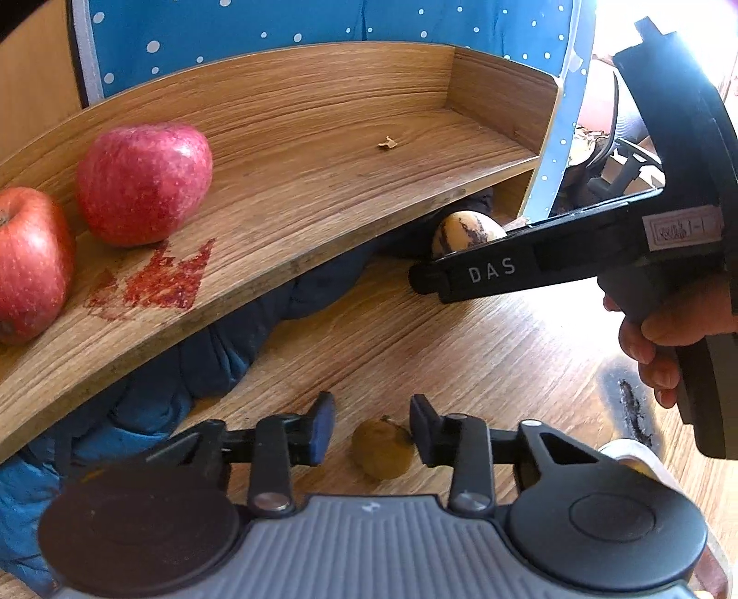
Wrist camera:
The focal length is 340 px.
The vector from pixel (622, 502) to the small brown kiwi at (382, 449) has a length of 103 mm.
The range from the camera to the small brown kiwi at (382, 449) is 139 mm.
Relative to the camera, the wooden tabletop at (461, 349) sits at a depth of 197 mm.
Of the pair pixel (389, 457) and pixel (266, 496), the one farther out is pixel (389, 457).
From the viewpoint of this photo, pixel (622, 502) is 49 mm away.
The range from the camera to pixel (109, 303) is 117 mm.
Of pixel (229, 95) and pixel (145, 81), the one sitting further away is pixel (229, 95).
The wooden tabletop at (461, 349) lies at a distance from pixel (389, 457) of about 85 mm.
